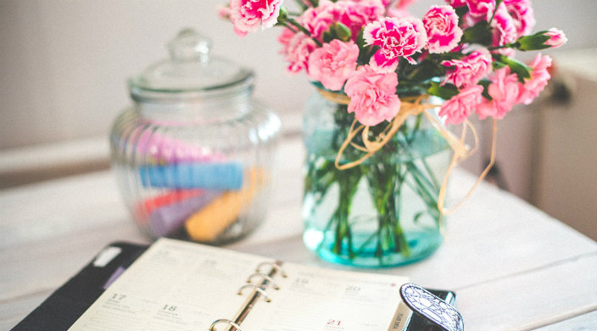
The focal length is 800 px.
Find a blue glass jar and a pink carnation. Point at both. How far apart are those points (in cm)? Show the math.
Blue glass jar: pixel (371, 191), depth ≈ 65.2 cm
Pink carnation: pixel (394, 41), depth ≈ 56.0 cm
Difference across the image ≈ 10.8 cm
Depth difference = 65.2 − 56.0 = 9.2 cm
Straight-line distance = √(difference across the image² + depth difference²) = √(10.8² + 9.2²) = 14.2 cm
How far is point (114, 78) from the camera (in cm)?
95.5
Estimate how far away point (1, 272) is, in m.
0.711
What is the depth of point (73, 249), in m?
0.747
